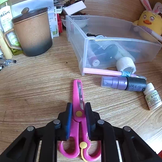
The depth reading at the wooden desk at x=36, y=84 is 15 centimeters.
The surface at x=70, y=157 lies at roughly 8 centimeters from the camera.
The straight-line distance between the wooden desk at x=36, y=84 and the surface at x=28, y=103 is 4 centimeters.
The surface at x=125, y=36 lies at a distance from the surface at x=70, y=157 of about 40 centimeters.
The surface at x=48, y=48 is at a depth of 20 centimeters.
